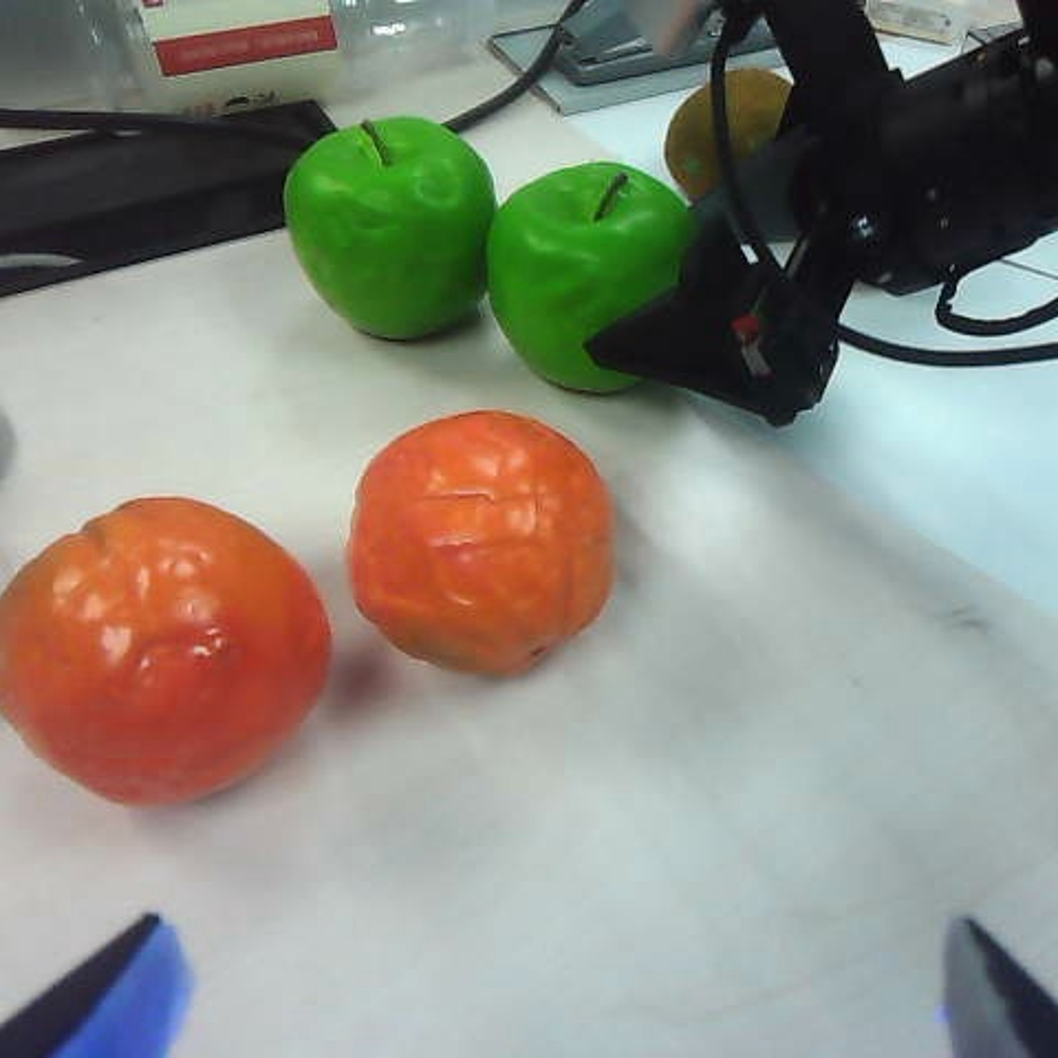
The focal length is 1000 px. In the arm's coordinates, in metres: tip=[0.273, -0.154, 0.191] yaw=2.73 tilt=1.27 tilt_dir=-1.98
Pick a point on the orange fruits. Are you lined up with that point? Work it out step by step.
Orange fruits: at (162, 644)
Where the gripper would land if lowered straight down: below the image
Error right in the image ≈ -0.101 m
Error up in the image ≈ 0.099 m
Image right, in the arm's axes = (cos(yaw), sin(yaw)) = (cos(2.73), sin(2.73)) = (-0.916, 0.400)
Image up, in the arm's axes = (-sin(yaw), cos(yaw)) = (-0.400, -0.916)
Move = error right × image right + error up × image up = -0.101 × (-0.916, 0.400) + 0.099 × (-0.400, -0.916) = (0.053, -0.131) m
New position = tip + move = (0.273, -0.154) + (0.053, -0.131) = (0.326, -0.285) m
Distance to move = √(0.053² + (-0.131)²) = 0.141 m
Lined up (within 0.02 m)? 0.141 ≥ 0.02, so no
